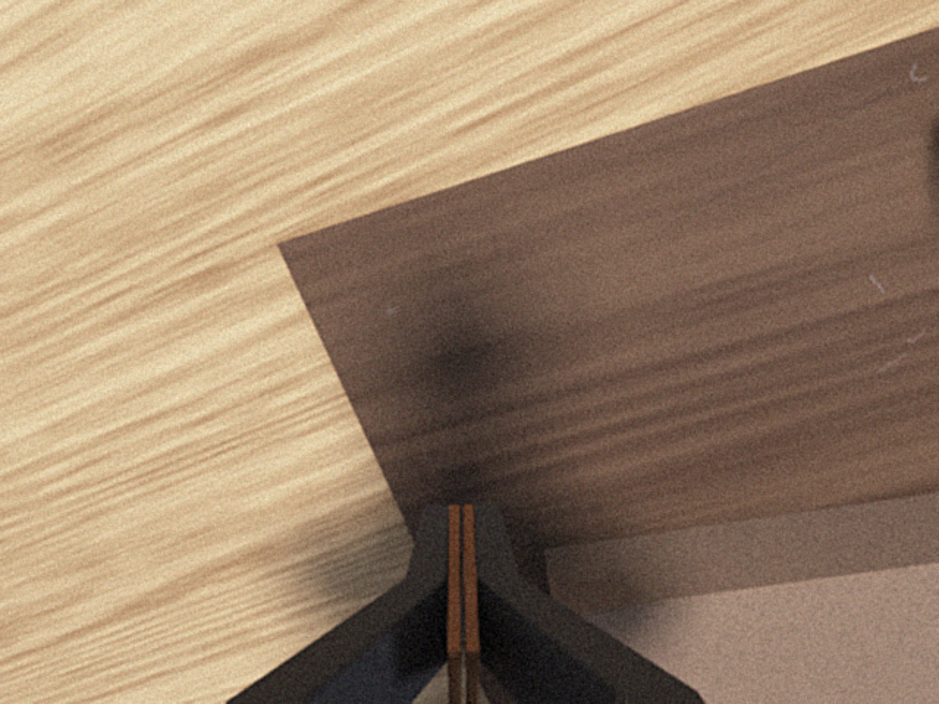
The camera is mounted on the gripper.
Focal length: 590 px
<question>How would you describe where pixel (110, 145) is, relative to the fingers, on all three gripper axes in m? A rough figure will do.</question>
<answer>left: 0.06 meters; up: 0.06 meters; forward: 0.04 meters</answer>
<question>Q: in the gripper frame, how should the end effector translate to align with pixel (501, 47) in m? A rough figure will do.</question>
<answer>right: 0.01 meters; up: 0.08 meters</answer>
<question>From the fingertips, how would one move along the gripper's axes to arrive at pixel (236, 687) in m? A rough figure will do.</question>
<answer>left: 0.07 meters; down: 0.09 meters; forward: 0.04 meters</answer>
<question>Determine if the end effector, advanced 0.065 meters along its pointing direction, would still be short of pixel (501, 47). Write 1 for yes and 0 for no.</question>
<answer>0</answer>
